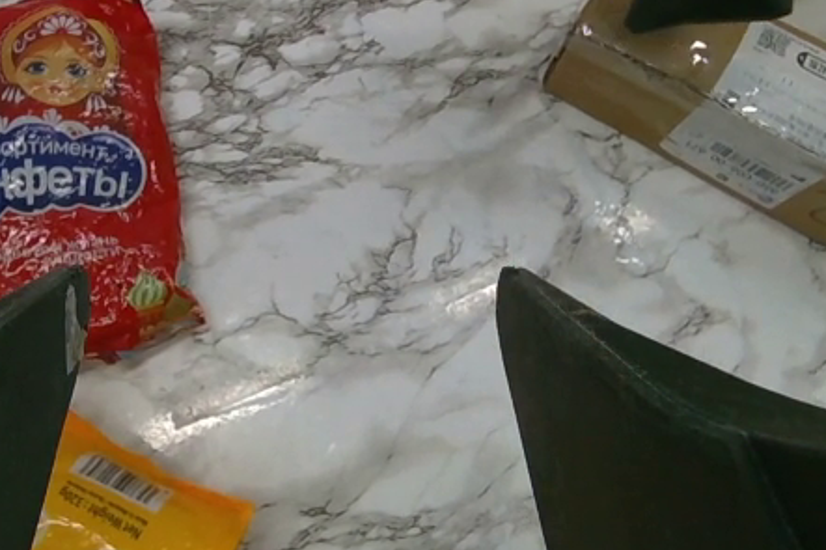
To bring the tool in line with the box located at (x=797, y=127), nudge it right.
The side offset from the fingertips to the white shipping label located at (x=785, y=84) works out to 26.2 cm to the right.
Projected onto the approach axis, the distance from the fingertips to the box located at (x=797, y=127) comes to 19.5 cm.
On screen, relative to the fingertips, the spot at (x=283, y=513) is lower.
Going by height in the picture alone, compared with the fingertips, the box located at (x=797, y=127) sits higher.
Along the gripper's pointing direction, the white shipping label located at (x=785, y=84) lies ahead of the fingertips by 21.8 cm.
